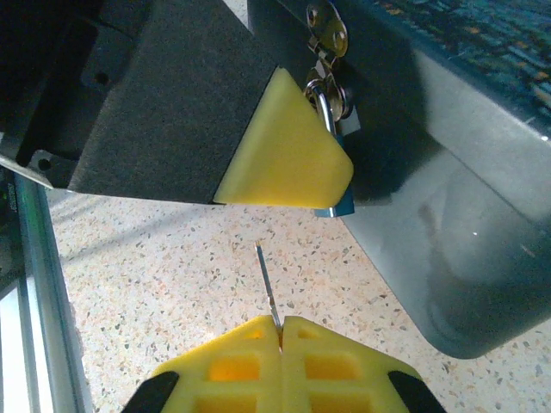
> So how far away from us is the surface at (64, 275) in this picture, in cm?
26.6
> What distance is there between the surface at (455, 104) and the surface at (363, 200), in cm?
5.8
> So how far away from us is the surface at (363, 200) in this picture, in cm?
12.2
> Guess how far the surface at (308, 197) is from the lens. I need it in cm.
9.6
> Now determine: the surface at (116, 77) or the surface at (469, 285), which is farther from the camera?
surface at (469, 285)
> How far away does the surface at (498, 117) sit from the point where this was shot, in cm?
6.1
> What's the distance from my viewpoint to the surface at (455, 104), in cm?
6.7
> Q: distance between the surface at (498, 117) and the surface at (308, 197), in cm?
4.9
